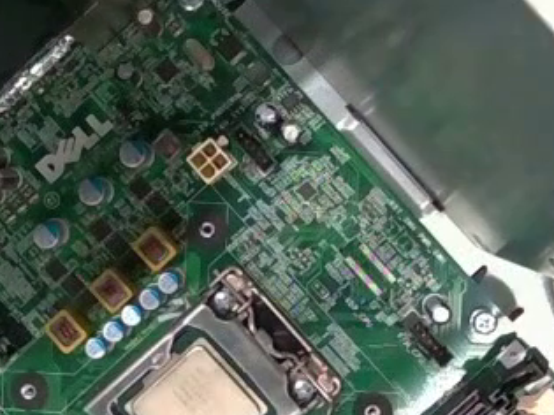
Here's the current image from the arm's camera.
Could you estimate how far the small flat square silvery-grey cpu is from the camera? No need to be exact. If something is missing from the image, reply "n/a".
Seen from the camera, the small flat square silvery-grey cpu lies at a depth of 210 millimeters.

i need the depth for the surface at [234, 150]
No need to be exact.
In this image, the depth of the surface at [234, 150] is roughly 212 millimeters.

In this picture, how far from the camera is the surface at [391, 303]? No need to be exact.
The depth of the surface at [391, 303] is 213 millimeters.

